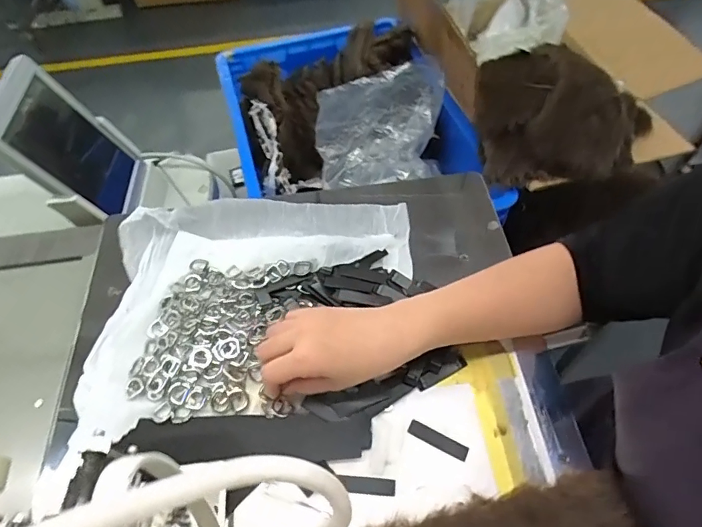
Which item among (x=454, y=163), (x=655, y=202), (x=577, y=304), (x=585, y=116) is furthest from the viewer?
(x=454, y=163)

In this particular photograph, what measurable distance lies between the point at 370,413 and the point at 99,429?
23.1cm

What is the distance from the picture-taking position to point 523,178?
632mm

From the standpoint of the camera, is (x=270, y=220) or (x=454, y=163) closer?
(x=270, y=220)

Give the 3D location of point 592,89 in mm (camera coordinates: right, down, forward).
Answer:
(325, -234, 618)

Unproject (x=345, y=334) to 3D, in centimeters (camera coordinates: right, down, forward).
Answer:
(-0.4, 5.6, 36.3)

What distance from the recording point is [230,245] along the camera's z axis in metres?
0.508

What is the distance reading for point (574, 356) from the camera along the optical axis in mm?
587

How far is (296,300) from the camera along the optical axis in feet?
1.509

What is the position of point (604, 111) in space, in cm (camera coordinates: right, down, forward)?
(34.1, -20.4, 61.7)

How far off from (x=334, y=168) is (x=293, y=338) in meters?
0.433

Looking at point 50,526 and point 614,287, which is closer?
point 50,526

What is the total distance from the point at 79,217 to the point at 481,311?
1.645 feet

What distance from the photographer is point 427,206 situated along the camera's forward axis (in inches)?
20.93

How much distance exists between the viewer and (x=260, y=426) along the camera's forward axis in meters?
0.392

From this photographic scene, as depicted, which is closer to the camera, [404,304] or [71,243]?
[404,304]

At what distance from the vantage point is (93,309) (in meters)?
0.480

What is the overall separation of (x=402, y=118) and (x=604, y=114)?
295 mm

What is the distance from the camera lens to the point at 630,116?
2.175ft

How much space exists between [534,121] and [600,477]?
431 mm

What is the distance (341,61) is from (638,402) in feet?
2.366

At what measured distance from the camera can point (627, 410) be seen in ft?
1.049

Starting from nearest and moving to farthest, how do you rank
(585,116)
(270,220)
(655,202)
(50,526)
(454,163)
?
(50,526) < (655,202) < (270,220) < (585,116) < (454,163)
